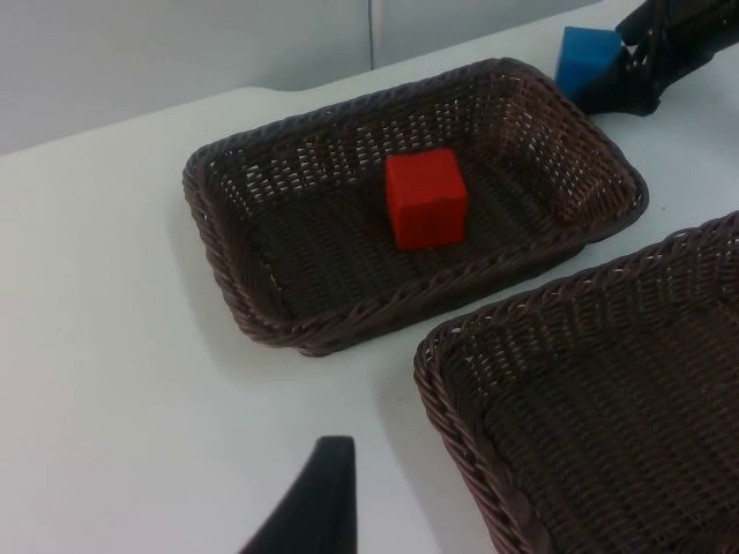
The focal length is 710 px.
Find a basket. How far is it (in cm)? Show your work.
Location: (221, 231)
Edge pixels: (213, 269), (600, 130)
Size in pixels = √((600 − 213)² + (269 − 130)²) = 411 px
True size ≈ 29.5 cm
Depth = focal length × true size / size in pixels = 710 × 29.5 / 411 = 51.0 cm
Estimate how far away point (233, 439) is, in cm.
45.7
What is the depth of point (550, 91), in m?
0.551
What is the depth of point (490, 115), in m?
0.584
